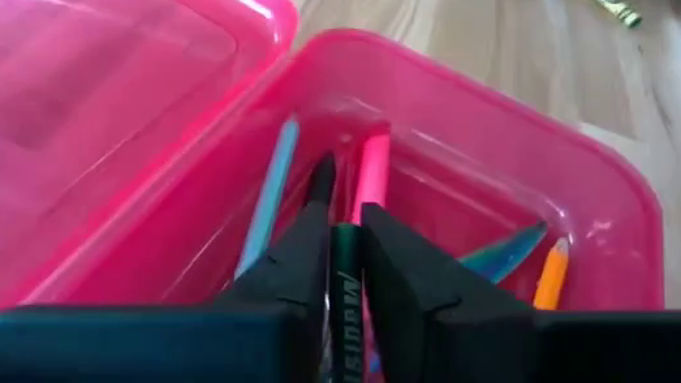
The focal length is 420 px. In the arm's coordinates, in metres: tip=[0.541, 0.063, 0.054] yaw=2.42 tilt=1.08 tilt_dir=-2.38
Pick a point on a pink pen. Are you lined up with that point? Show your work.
Pink pen: at (371, 175)
Where the gripper would land if lowered vertically: (318, 296)
Error right in the image ~ 0.017 m
Error up in the image ~ 0.039 m
Image right, in the arm's axes = (cos(yaw), sin(yaw)) = (cos(2.42), sin(2.42)) = (-0.751, 0.661)
Image up, in the arm's axes = (-sin(yaw), cos(yaw)) = (-0.661, -0.751)
Move = error right * image right + error up * image up = 0.017 * (-0.751, 0.661) + 0.039 * (-0.661, -0.751) = (-0.039, -0.018) m
Goal = tip + move = (0.541, 0.063) + (-0.039, -0.018) = (0.502, 0.045) m
Length of the move = sqrt((-0.039)**2 + (-0.018)**2) = 0.043 m
Lined up (within 0.02 m)? 0.043 >= 0.02, so no
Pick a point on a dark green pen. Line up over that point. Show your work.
Dark green pen: at (345, 292)
Where the gripper would land if lowered vertically: (318, 296)
Error right in the image ~ -0.004 m
Error up in the image ~ -0.022 m
Image right, in the arm's axes = (cos(yaw), sin(yaw)) = (cos(2.42), sin(2.42)) = (-0.751, 0.661)
Image up, in the arm's axes = (-sin(yaw), cos(yaw)) = (-0.661, -0.751)
Move = error right * image right + error up * image up = -0.004 * (-0.751, 0.661) + (-0.022) * (-0.661, -0.751) = (0.018, 0.014) m
Goal = tip + move = (0.541, 0.063) + (0.018, 0.014) = (0.559, 0.077) m
Length of the move = sqrt(0.018**2 + 0.014**2) = 0.023 m
Lined up to begin with (within 0.02 m)? 0.023 >= 0.02, so no
